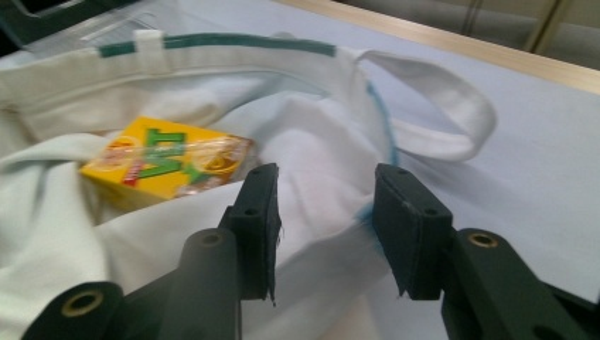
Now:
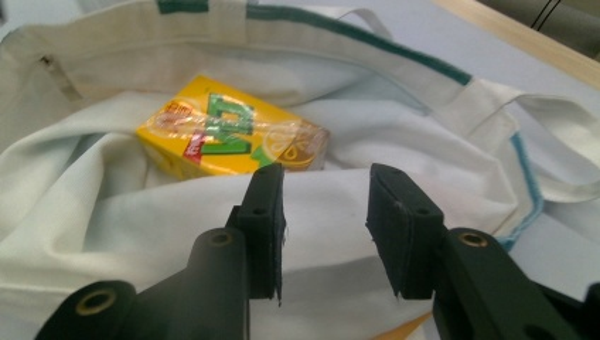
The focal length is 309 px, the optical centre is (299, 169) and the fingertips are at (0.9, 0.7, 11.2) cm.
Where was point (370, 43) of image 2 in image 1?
[261, 46]
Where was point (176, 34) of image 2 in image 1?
[117, 75]
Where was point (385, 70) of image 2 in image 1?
[279, 66]
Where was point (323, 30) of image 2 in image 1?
[225, 46]
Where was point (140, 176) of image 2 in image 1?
[94, 214]
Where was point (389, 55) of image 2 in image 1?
[278, 51]
